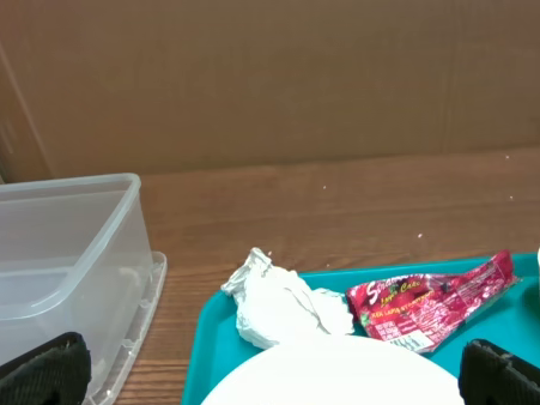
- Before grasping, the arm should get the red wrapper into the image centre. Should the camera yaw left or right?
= right
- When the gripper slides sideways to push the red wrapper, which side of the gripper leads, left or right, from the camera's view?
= right
